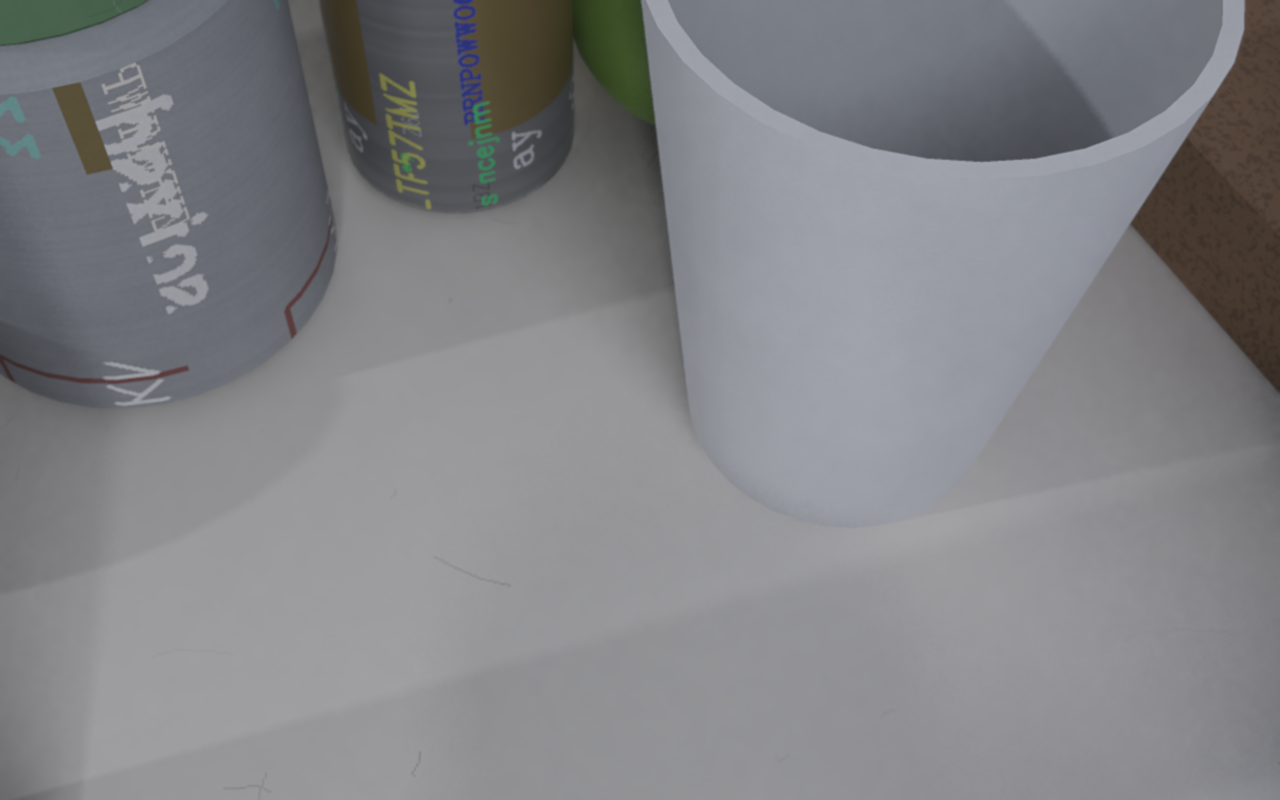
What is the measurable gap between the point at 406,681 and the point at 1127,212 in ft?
0.484

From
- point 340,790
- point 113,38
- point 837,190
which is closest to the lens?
point 837,190

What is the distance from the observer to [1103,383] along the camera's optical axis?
310 millimetres

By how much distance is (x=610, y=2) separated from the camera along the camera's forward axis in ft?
1.015

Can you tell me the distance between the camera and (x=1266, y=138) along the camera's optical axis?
30.7cm

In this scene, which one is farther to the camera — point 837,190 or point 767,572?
point 767,572

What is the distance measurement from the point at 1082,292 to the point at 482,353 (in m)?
0.128

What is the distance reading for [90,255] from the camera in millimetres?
257

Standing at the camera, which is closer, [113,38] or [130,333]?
[113,38]

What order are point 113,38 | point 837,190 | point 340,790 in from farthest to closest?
point 340,790
point 113,38
point 837,190

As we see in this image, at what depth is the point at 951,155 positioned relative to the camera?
11.26 inches

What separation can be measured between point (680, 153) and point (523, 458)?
9.4cm

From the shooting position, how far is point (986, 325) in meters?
0.224

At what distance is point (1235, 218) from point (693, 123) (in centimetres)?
14.7

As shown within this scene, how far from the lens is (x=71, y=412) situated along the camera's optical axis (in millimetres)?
300

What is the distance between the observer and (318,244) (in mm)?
302

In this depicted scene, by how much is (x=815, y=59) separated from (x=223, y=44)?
0.106 metres

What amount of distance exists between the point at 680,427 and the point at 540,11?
88 millimetres

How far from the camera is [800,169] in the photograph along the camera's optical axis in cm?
19.8

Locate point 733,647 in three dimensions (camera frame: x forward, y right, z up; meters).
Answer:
(0.273, 0.017, -0.046)

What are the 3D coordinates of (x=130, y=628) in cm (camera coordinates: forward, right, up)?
(27.2, -9.4, -4.2)

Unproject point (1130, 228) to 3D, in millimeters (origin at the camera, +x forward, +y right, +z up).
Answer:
(336, 112, 39)

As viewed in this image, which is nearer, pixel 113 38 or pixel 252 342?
pixel 113 38
